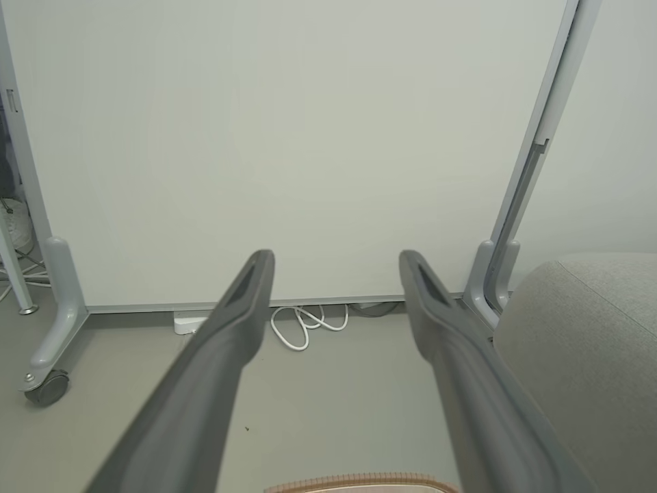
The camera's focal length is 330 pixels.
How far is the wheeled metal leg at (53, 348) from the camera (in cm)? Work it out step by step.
True size ≈ 27.8 cm
Endpoints: (44, 404), (70, 252)
Size in pixels = √((70 - 44)² + (404 - 252)²) = 154 px
Depth = focal length · true size / size in pixels = 330 · 27.8 / 154 = 59.6 cm
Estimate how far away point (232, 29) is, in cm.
53.4
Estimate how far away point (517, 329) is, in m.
0.603
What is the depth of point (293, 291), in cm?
79.1
